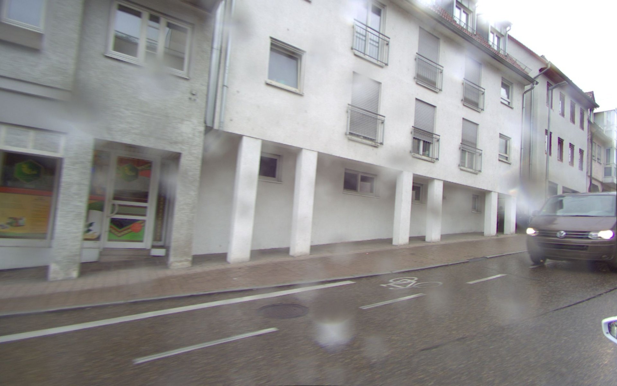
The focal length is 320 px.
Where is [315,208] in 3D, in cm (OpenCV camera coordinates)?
(17, 47, 1152)

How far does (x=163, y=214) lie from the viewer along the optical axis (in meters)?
9.54

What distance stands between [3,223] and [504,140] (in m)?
19.5

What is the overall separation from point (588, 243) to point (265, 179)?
8.87 meters

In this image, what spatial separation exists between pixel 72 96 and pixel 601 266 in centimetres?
1252

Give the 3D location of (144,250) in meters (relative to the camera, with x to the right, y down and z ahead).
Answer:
(-4.64, 1.49, 8.83)

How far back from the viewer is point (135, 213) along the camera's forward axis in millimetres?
8773

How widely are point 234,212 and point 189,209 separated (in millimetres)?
1117

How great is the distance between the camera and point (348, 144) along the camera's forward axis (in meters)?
10.3

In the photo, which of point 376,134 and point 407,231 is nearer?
point 376,134

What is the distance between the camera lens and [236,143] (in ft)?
28.1

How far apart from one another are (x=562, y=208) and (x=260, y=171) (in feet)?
33.2

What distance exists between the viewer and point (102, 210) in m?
8.38

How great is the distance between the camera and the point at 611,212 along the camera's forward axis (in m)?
7.59

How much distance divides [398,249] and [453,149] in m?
6.05

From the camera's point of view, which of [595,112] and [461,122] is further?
[595,112]

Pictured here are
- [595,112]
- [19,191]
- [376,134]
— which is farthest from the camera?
[595,112]

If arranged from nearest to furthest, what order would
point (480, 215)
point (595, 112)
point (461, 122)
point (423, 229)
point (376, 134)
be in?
1. point (376, 134)
2. point (423, 229)
3. point (461, 122)
4. point (480, 215)
5. point (595, 112)

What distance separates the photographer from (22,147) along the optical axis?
6.04m

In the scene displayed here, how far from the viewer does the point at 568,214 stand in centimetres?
808

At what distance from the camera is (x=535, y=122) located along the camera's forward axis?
17.8 metres

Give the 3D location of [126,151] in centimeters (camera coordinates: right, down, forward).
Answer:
(-508, -116, 872)

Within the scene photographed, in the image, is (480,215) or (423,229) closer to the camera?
(423,229)
